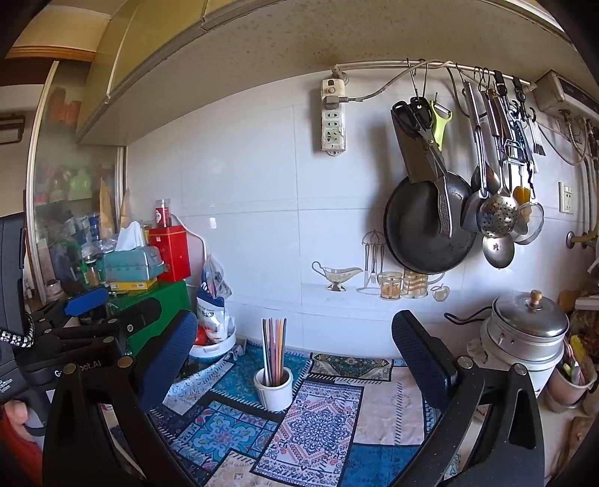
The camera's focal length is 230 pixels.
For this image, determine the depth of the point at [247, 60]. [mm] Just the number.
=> 420
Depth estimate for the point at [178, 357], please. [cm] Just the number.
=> 8.8
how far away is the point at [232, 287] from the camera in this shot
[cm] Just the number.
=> 74.4
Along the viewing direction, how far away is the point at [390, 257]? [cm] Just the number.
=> 54.2
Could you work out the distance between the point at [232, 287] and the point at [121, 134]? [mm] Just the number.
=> 818
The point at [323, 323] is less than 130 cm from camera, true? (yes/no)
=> Yes.
